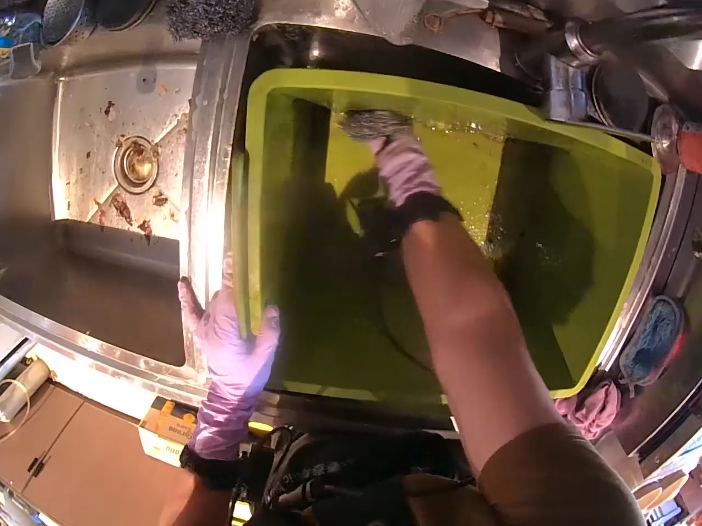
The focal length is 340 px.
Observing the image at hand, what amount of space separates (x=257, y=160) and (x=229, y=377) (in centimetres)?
21.5

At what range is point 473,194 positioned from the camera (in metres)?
0.554

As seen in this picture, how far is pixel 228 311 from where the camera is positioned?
1.003 ft

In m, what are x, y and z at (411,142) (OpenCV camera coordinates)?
(0.076, -0.150, 0.399)

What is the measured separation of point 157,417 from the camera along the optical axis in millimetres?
1235

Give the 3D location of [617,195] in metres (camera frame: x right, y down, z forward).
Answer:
(0.361, -0.093, 0.347)

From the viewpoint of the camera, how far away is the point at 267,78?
0.782 feet

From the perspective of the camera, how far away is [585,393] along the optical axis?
0.380m

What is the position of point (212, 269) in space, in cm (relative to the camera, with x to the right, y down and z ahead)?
(-14.4, 0.6, 33.2)

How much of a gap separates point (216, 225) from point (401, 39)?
24.4 centimetres

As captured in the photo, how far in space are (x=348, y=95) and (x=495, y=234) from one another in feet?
1.152

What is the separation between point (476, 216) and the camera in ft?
1.852

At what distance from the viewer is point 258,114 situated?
0.830 ft

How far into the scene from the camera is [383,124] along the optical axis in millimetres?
413

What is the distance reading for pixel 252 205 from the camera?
0.287 m
